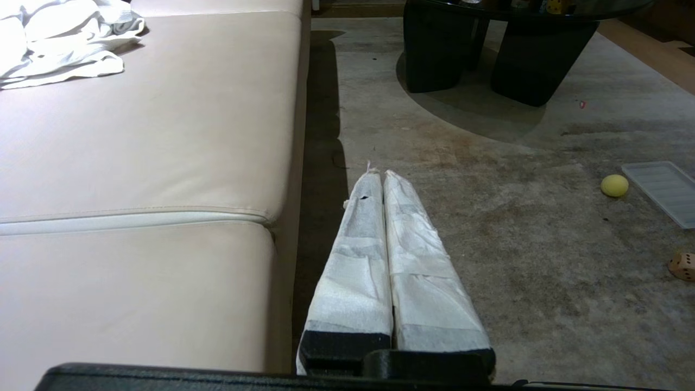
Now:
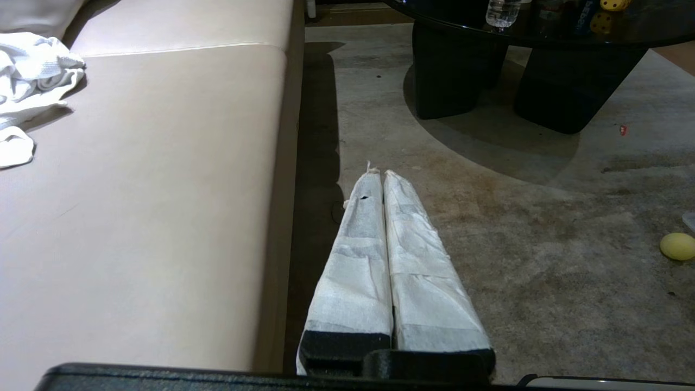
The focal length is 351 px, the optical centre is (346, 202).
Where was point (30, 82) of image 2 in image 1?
[110, 26]
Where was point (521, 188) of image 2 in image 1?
[492, 145]
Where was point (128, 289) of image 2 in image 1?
[206, 136]
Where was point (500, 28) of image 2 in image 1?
[473, 3]
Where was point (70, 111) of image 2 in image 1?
[142, 45]
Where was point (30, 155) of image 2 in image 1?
[122, 68]
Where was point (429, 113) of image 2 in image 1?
[417, 87]
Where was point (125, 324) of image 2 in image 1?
[207, 151]
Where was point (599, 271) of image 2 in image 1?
[550, 203]
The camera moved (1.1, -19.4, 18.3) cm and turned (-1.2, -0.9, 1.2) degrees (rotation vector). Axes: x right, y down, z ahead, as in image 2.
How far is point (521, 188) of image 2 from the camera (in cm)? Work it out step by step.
Same point in image 1: (492, 145)
Lens distortion: small
Corrected for the turn = (492, 145) rotated by (1.2, 0.9, -1.2) degrees = (498, 134)
Disparity in y = 134 − 188 = -54 px
Pixels from centre = 134 − 202 = -68 px
Depth = (focal length × move down − pixels from centre × move ahead) / disparity = (351 × (-19.4) − (-68) × 18.3) / (-54) = (-6809.4 − (-1244.4)) / (-54) = -5565 / (-54) = 103.1 cm
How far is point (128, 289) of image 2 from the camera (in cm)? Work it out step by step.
Same point in image 1: (206, 136)
Lens distortion: small
Corrected for the turn = (206, 136) rotated by (1.2, 0.9, -1.2) degrees = (210, 132)
Disparity in y = 132 − 289 = -157 px
Pixels from centre = 132 − 202 = -70 px
Depth = (focal length × move down − pixels from centre × move ahead) / disparity = (351 × (-19.4) − (-70) × 18.3) / (-157) = (-6809.4 − (-1281)) / (-157) = -5528.4 / (-157) = 35.2 cm
